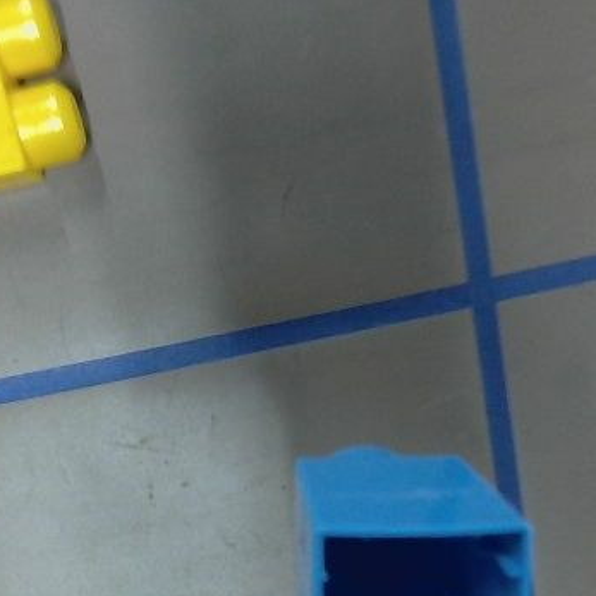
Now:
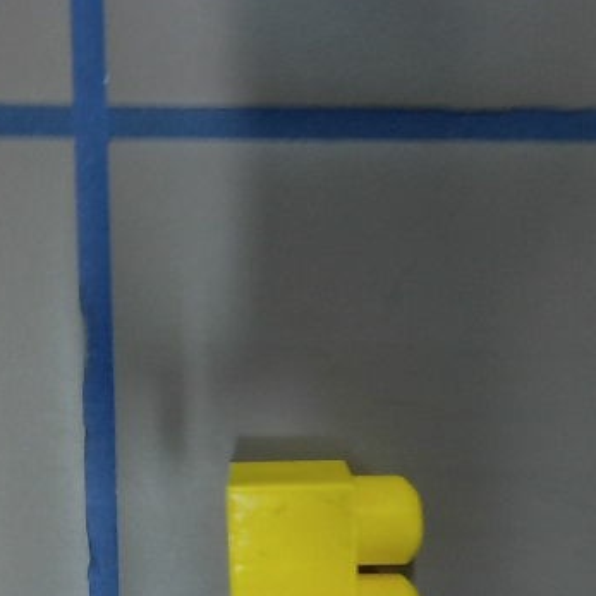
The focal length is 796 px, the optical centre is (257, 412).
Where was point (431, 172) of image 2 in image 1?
out of view
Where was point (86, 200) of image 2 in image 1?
out of view
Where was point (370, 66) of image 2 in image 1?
out of view
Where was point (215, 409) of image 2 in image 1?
out of view
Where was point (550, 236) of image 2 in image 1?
out of view
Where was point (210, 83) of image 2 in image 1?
out of view
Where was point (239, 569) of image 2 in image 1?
out of view
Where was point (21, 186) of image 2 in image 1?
out of view
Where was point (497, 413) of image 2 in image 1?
out of view
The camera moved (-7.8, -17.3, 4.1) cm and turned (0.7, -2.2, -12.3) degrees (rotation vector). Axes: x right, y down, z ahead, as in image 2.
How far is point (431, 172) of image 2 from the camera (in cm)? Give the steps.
Match in image 1: out of view, so can't triangulate
Estimated depth ≈ 23.7 cm
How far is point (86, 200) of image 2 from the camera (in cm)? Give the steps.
Match in image 1: out of view, so can't triangulate
Estimated depth ≈ 24.0 cm
